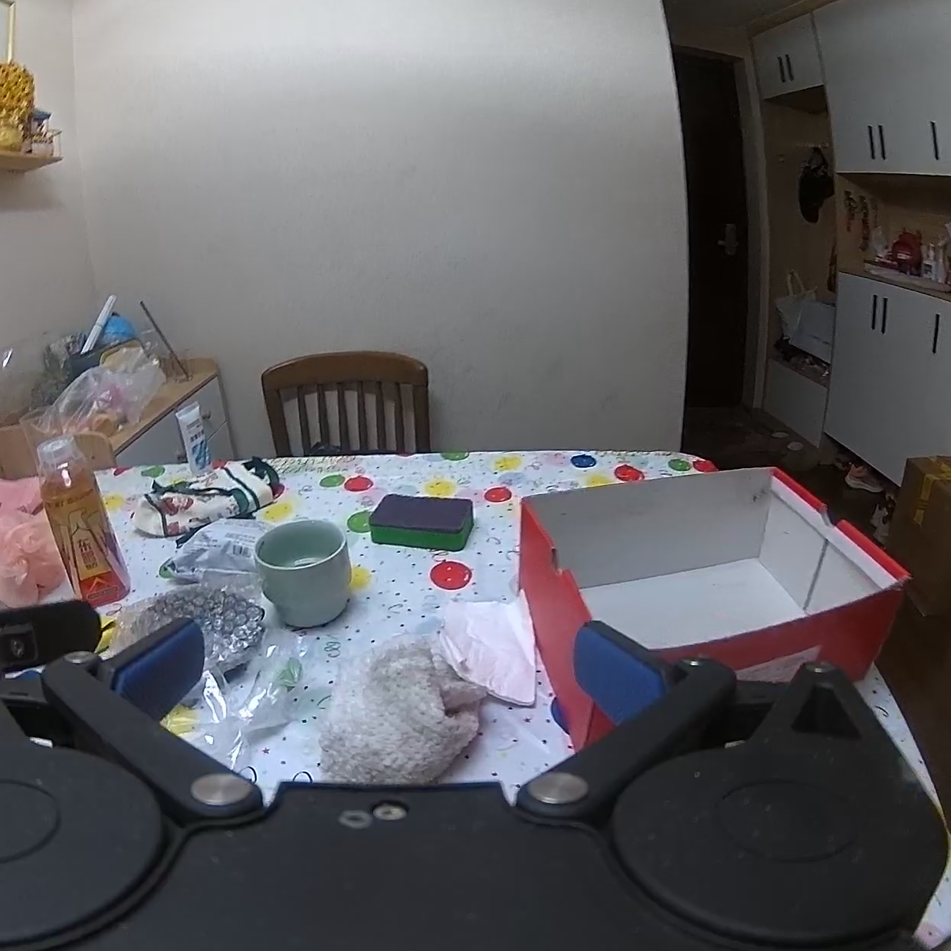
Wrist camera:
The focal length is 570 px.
After a vertical flip of this frame, where would the green cup at 303,572 appear: right or left?
left

If you extend the line from the green sponge at 421,519 through the orange drink bottle at 79,529 beyond the orange drink bottle at 79,529, does it keep heading right or left horizontally?
left

Someone directly behind the camera, looking where it looks, wants to face the open red box at 711,583. Should they turn right or left?
right

If a sideways scanning beam hits the green cup at 303,572 after the orange drink bottle at 79,529, is it travelling toward the right or left?
right

Where, right or left, would the printed pouch at 209,499 be in a left-right mirrored copy of the picture?
right

